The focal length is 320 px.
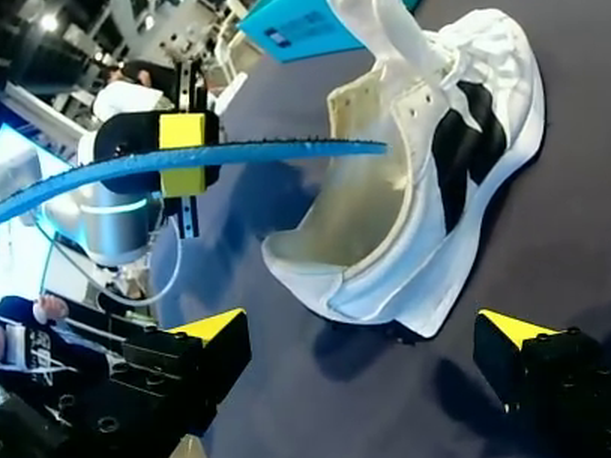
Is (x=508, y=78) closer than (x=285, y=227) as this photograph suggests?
Yes

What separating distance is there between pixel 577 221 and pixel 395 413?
0.186m

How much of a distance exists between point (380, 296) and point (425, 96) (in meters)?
0.113

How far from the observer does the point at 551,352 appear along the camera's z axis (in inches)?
2.46

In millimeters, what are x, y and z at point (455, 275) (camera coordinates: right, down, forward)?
(97, 32, 188)

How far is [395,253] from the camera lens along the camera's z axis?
15.8 cm

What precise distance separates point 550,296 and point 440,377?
0.300ft

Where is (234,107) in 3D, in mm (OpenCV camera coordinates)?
(-196, -314, 779)

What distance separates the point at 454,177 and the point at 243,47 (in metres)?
3.161

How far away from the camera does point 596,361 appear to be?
53 mm

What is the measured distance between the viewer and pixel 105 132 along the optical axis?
21.6cm

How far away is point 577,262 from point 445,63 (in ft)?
0.496

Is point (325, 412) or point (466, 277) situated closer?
point (466, 277)

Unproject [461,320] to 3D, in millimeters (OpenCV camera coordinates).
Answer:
(103, 65, 190)

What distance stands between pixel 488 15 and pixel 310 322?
1.060 ft

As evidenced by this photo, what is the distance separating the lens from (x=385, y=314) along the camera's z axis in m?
0.181

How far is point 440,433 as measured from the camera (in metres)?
0.169

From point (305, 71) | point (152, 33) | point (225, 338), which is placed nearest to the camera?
point (225, 338)

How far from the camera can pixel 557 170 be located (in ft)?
0.540

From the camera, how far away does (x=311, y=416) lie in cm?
25.6

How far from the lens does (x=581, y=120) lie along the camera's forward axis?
6.11 inches

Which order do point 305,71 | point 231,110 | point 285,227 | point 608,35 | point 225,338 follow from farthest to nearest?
point 231,110 > point 305,71 > point 285,227 > point 608,35 > point 225,338

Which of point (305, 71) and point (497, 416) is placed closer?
point (497, 416)
